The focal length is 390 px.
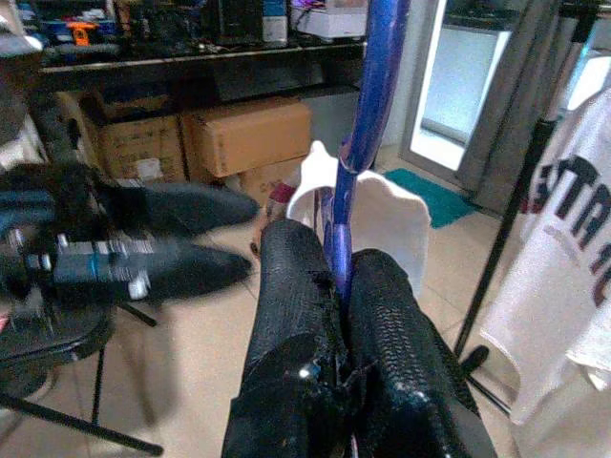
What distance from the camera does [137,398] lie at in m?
0.948

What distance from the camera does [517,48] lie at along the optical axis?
4.274 feet

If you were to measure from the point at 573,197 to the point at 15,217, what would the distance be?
2.380 feet

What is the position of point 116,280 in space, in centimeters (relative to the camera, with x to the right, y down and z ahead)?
(-6.6, 1.9, 13.4)

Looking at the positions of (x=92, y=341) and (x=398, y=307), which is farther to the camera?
(x=92, y=341)

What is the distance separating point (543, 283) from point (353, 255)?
0.742 metres

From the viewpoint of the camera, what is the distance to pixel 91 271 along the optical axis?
13.1cm

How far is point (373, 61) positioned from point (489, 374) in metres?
1.139

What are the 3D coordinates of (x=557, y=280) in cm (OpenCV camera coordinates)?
(43.1, 9.3, 65.9)

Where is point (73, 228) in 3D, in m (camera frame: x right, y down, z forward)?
(-0.090, 0.001, 0.148)

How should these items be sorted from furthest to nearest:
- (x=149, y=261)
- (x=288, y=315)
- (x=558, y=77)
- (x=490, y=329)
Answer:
(x=490, y=329) → (x=558, y=77) → (x=149, y=261) → (x=288, y=315)

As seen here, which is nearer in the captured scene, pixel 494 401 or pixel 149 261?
pixel 149 261

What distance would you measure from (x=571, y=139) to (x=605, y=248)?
7.41 inches

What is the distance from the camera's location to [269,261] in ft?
0.262

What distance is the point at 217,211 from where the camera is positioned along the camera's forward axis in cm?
19.0

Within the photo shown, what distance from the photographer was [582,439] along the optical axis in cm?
69.7

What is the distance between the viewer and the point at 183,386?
96.7 cm

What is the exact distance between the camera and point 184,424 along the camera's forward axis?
0.891 meters

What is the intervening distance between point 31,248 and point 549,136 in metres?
0.684

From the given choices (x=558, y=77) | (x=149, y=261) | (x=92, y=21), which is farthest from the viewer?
(x=92, y=21)

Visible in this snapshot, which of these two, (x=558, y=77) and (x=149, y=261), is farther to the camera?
(x=558, y=77)

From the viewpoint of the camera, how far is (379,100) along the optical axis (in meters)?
0.065
